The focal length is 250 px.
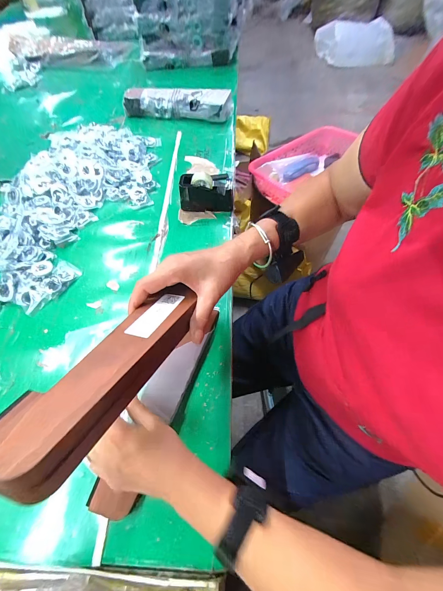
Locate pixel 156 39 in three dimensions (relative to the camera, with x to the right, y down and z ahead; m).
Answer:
(-0.211, -0.830, 0.801)

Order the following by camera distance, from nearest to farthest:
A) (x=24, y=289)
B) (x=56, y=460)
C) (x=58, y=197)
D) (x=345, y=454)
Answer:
(x=56, y=460) → (x=345, y=454) → (x=24, y=289) → (x=58, y=197)

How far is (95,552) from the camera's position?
0.984ft

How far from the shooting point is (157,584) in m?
0.282

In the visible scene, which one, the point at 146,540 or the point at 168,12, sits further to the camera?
the point at 168,12

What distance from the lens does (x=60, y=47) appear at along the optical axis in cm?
84.2

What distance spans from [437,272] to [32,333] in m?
0.549

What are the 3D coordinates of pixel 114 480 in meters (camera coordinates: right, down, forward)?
(-0.116, 0.200, 0.267)

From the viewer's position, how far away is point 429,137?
0.175 meters

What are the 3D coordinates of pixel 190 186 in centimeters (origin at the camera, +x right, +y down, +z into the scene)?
(-6.3, -22.2, 50.3)

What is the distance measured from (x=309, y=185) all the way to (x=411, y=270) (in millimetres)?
227

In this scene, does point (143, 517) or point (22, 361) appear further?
point (22, 361)

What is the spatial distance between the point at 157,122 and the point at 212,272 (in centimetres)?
64.3

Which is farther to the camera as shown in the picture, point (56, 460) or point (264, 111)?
point (264, 111)

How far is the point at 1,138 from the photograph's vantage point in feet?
2.296

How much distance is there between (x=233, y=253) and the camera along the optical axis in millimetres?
306

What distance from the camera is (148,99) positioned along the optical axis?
2.240ft

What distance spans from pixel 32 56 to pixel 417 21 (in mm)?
2451

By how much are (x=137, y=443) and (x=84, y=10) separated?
1403mm

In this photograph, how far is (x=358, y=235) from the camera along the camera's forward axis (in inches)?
9.57

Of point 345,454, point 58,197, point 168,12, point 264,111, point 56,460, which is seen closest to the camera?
point 56,460

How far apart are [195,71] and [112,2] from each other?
0.398 meters

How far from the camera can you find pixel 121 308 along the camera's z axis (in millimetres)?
441
